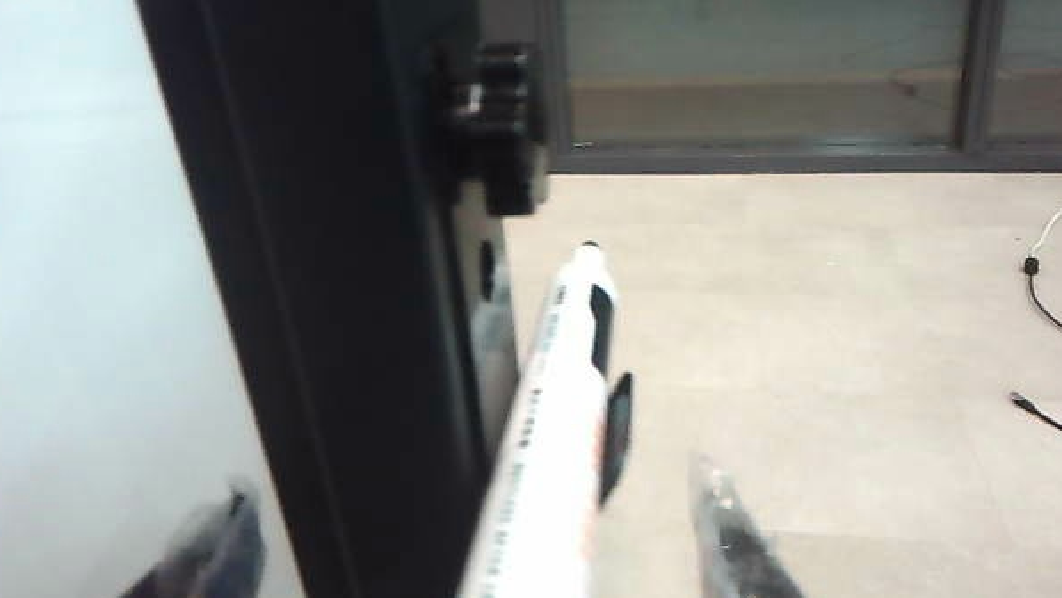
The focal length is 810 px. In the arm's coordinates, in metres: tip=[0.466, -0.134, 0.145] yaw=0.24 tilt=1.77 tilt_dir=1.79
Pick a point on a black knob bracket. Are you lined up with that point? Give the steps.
Black knob bracket: at (498, 125)
Where the gripper would land if lowered vertically: (479, 530)
Gap right in the picture ≈ 0.006 m
Gap up in the picture ≈ 0.015 m
Picture right, in the arm's axes = (cos(yaw), sin(yaw)) = (cos(0.24), sin(0.24)) = (0.971, 0.238)
Picture up, in the arm's axes = (-sin(yaw), cos(yaw)) = (-0.238, 0.971)
Move = gap right × picture right + gap up × picture up = 0.006 × (0.971, 0.238) + 0.015 × (-0.238, 0.971) = (0.002, 0.016) m
New position = tip + move = (0.466, -0.134) + (0.002, 0.016) = (0.468, -0.118) m
Length of the move = √(0.002² + 0.016²) = 0.016 m
Lined up (within 0.02 m)? 0.016 < 0.02, so yes
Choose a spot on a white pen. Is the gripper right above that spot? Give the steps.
White pen: at (554, 447)
Where the gripper would land if lowered vertically: (479, 530)
Gap right in the picture ≈ 0.009 m
Gap up in the picture ≈ 0.014 m
Picture right, in the arm's axes = (cos(yaw), sin(yaw)) = (cos(0.24), sin(0.24)) = (0.971, 0.238)
Picture up, in the arm's axes = (-sin(yaw), cos(yaw)) = (-0.238, 0.971)
Move = gap right × picture right + gap up × picture up = 0.009 × (0.971, 0.238) + 0.014 × (-0.238, 0.971) = (0.005, 0.016) m
New position = tip + move = (0.466, -0.134) + (0.005, 0.016) = (0.471, -0.118) m
Length of the move = √(0.005² + 0.016²) = 0.017 m
Lined up (within 0.02 m)? 0.017 < 0.02, so yes
